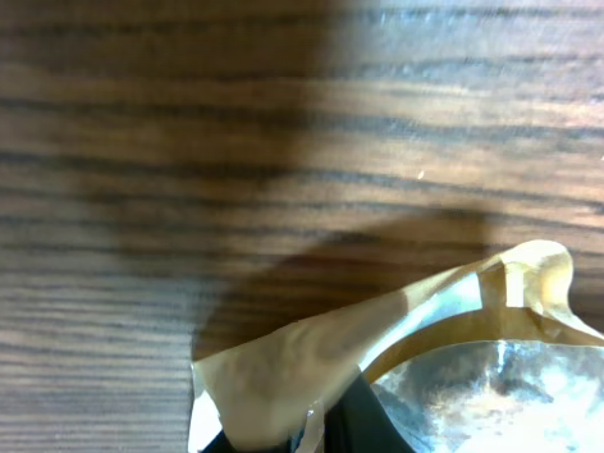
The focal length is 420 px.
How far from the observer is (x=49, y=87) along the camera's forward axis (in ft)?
0.20

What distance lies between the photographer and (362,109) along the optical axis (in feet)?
0.22

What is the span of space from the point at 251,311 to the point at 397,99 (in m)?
0.05

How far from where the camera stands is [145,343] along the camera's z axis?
0.297ft

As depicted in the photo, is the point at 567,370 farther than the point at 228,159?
Yes

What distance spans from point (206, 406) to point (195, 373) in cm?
1.1

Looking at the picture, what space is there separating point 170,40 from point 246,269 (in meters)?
0.04

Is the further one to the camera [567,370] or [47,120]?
[567,370]

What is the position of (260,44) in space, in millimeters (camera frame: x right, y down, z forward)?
(-6, -27, 61)

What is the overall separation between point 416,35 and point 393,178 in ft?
0.08

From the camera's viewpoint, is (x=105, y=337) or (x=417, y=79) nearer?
(x=417, y=79)

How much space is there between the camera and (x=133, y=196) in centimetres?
7.2

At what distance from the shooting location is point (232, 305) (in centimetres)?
8.6

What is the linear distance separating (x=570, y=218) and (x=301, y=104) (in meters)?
0.06

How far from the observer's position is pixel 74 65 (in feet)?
0.20

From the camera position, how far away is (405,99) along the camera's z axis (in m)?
0.07

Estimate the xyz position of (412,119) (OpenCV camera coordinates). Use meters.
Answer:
(0.018, -0.018, 0.068)

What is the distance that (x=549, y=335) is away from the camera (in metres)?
0.09

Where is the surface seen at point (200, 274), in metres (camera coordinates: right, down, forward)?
(-0.020, 0.009, 0.082)

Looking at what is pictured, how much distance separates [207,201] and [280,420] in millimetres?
38

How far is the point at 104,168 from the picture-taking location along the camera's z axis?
0.07 metres
